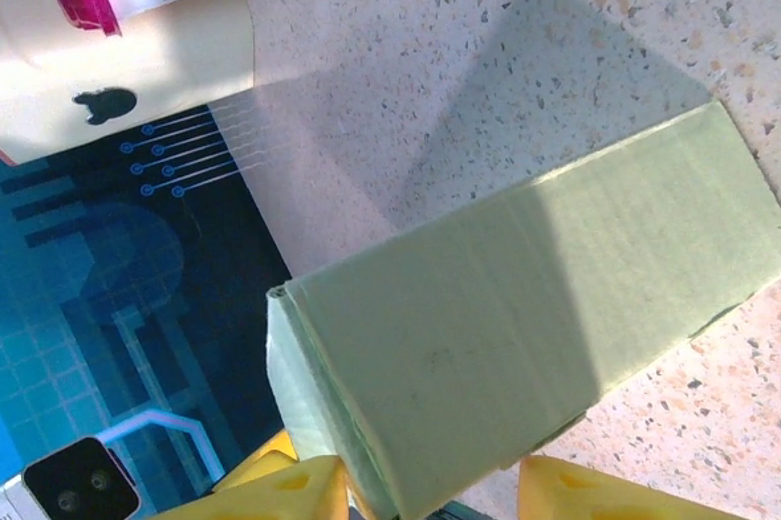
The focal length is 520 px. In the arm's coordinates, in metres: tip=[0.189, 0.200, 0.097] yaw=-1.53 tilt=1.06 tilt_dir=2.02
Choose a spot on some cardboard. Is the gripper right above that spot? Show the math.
Cardboard: at (440, 350)
Spot straight below the gripper: (748, 289)
Gap right in the image ≈ -0.009 m
Gap up in the image ≈ 0.024 m (as if seen from straight overhead; perspective puts the point's pixel below the landing spot)
Image right, in the arm's axes = (cos(yaw), sin(yaw)) = (cos(-1.53), sin(-1.53)) = (0.041, -0.999)
Image up, in the arm's axes = (-sin(yaw), cos(yaw)) = (0.999, 0.041)
Move = gap right × image right + gap up × image up = -0.009 × (0.041, -0.999) + 0.024 × (0.999, 0.041) = (0.024, 0.010) m
New position = tip + move = (0.189, 0.200) + (0.024, 0.010) = (0.213, 0.210) m
Length of the move = √(0.024² + 0.010²) = 0.026 m
Lined up (within 0.02 m)? 0.026 ≥ 0.02, so no
